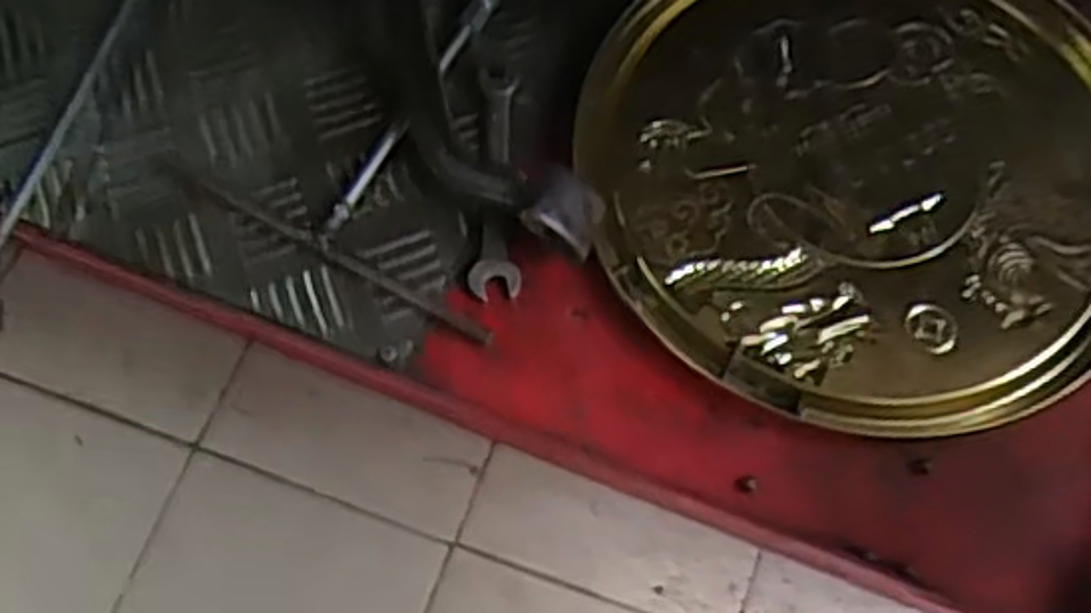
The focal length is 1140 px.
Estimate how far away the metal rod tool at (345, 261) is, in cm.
51.1
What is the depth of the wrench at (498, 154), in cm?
52.6
